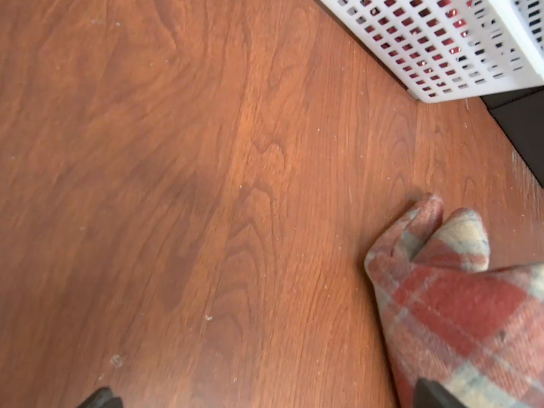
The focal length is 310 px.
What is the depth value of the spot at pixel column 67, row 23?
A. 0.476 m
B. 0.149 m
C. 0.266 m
B.
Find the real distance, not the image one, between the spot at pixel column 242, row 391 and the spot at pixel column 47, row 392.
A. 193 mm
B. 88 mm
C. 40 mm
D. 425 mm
B.
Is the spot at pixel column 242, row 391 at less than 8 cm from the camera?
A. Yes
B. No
B.
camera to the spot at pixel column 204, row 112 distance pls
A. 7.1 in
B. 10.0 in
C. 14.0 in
A.
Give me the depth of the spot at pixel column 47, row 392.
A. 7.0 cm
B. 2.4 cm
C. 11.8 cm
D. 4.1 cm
C.
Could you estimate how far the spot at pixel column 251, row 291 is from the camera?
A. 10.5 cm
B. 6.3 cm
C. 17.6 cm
C.
